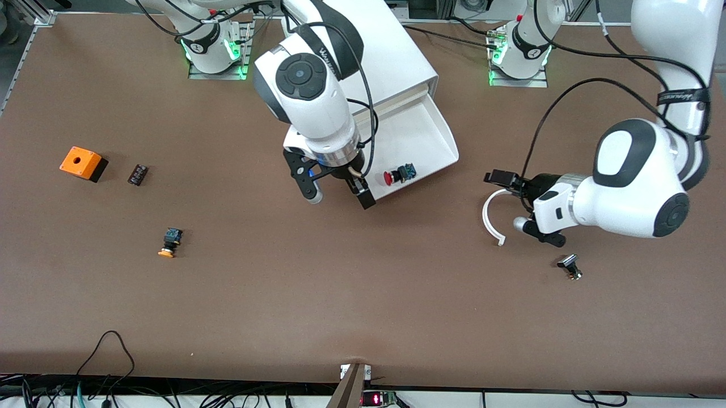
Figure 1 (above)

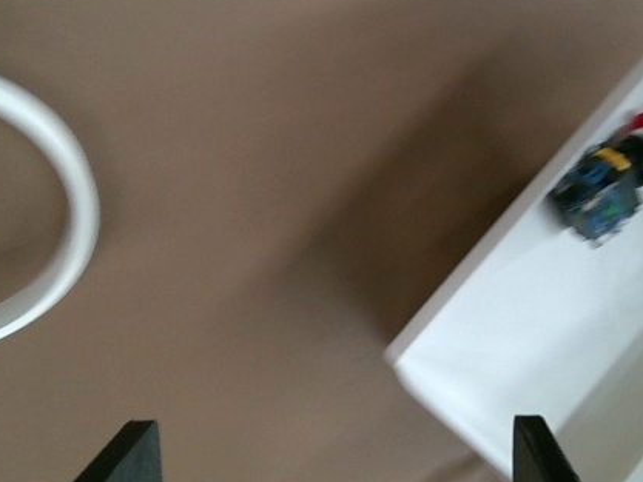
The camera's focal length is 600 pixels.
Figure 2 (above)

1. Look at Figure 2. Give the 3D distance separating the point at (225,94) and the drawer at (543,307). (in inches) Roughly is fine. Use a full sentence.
A straight line from the point at (225,94) to the drawer at (543,307) would be 9 in long.
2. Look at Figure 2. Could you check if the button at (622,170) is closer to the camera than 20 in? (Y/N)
Y
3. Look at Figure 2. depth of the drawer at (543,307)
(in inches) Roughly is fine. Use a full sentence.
The range from the camera to the drawer at (543,307) is 14 in.
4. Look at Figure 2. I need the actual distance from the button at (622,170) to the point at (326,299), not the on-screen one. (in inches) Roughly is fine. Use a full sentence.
The direct distance between the button at (622,170) and the point at (326,299) works out to 10 in.
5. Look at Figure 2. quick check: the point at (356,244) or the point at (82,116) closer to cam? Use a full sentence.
Between the point at (356,244) and the point at (82,116), the one that comes first in depth is the point at (82,116).
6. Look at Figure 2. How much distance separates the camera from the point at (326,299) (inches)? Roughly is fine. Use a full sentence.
The image puts the point at (326,299) at a depth of 19 in.
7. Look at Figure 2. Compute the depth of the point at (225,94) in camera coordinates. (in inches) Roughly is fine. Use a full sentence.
The z-distance from the camera to the point at (225,94) is 15 in.
